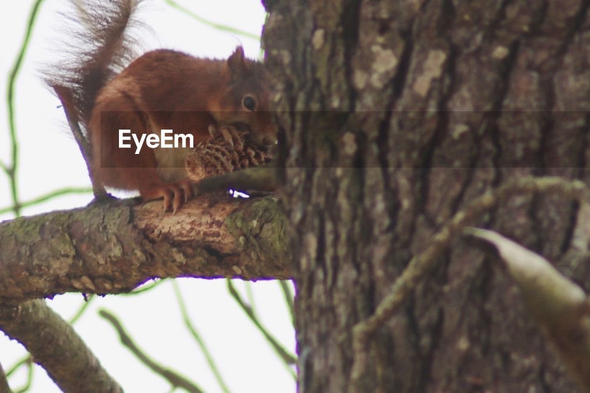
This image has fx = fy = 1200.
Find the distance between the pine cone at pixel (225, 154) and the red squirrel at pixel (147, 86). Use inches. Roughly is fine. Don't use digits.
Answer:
Six inches.
